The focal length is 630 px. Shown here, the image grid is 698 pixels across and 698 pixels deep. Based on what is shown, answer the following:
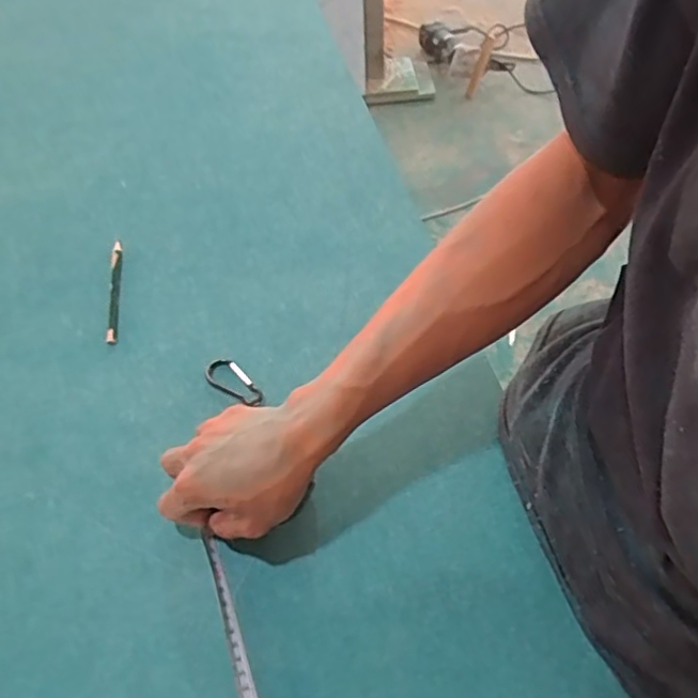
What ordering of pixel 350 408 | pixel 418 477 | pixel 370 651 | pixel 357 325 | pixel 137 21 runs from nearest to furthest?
pixel 350 408 < pixel 370 651 < pixel 418 477 < pixel 357 325 < pixel 137 21

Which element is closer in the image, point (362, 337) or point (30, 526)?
point (362, 337)

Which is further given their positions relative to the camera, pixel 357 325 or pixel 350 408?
pixel 357 325

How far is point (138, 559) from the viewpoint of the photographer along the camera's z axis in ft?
1.607

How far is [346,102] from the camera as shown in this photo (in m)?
0.703

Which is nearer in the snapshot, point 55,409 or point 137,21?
point 55,409

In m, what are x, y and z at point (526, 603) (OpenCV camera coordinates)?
(0.140, 0.201, 0.501)

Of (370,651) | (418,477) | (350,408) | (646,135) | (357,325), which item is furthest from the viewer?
(357,325)

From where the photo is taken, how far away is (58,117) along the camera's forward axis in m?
0.663

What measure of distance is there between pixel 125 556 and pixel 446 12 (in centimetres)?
199.1

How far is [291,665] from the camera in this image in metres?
0.468

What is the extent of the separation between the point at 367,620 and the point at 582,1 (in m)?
0.436

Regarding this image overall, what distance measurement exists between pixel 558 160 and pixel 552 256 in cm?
5.8

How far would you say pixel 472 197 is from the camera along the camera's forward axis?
1627 mm

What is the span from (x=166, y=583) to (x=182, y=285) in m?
0.263

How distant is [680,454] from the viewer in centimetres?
30.1

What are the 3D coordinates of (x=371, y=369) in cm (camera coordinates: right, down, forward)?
(1.4, 1.3, 40.8)

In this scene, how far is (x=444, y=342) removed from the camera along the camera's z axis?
16.15 inches

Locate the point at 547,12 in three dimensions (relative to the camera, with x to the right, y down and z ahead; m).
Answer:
(0.113, -0.192, 0.361)

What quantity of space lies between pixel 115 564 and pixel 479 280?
0.345m

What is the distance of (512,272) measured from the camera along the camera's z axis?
0.394m

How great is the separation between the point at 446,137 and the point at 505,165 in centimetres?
18.2

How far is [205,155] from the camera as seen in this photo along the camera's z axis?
2.146 feet
